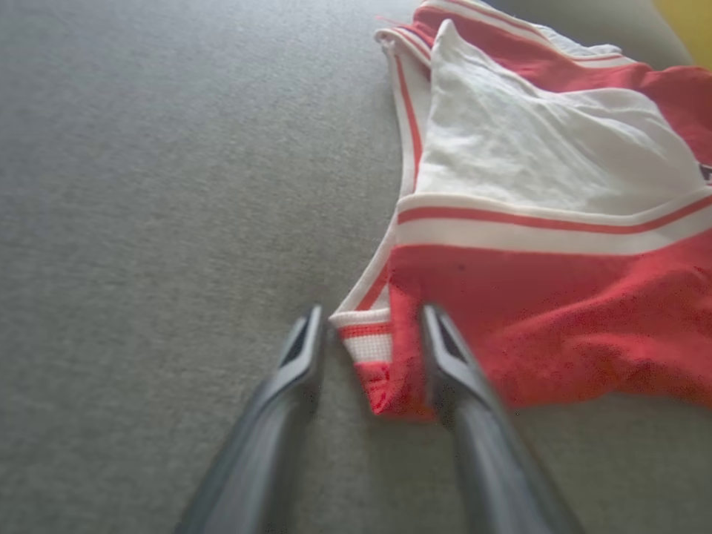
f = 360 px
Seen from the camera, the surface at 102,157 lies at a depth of 11.2 centimetres.
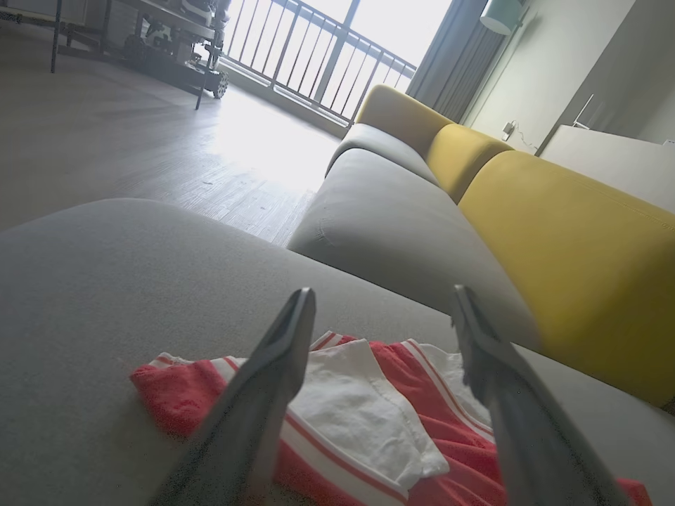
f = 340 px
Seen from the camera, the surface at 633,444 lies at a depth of 36.4 centimetres.
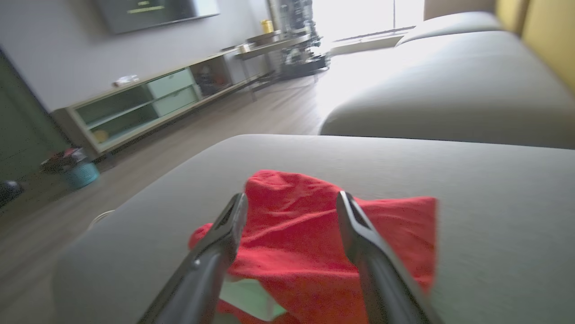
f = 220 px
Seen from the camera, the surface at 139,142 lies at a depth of 218.3 centimetres.
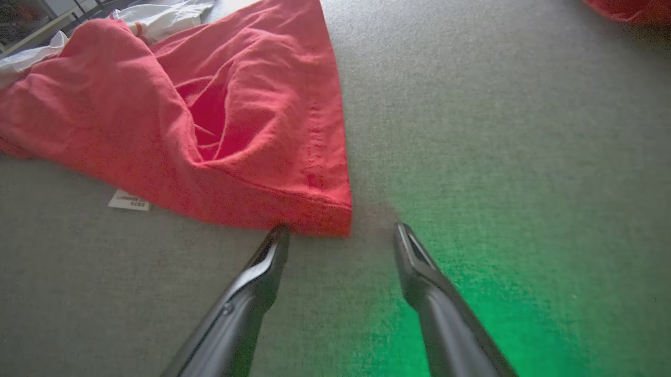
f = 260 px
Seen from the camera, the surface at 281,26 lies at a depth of 16.6 centimetres.
